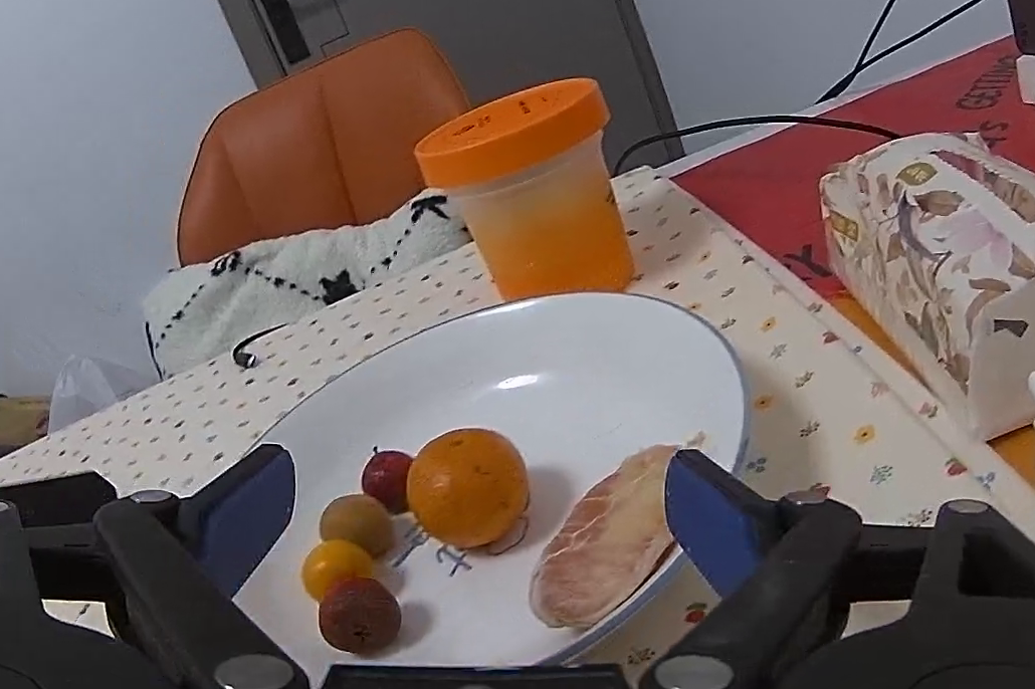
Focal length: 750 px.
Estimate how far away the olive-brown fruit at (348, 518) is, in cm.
26.4
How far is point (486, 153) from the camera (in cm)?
34.1
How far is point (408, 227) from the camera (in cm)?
82.5
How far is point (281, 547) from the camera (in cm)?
27.0
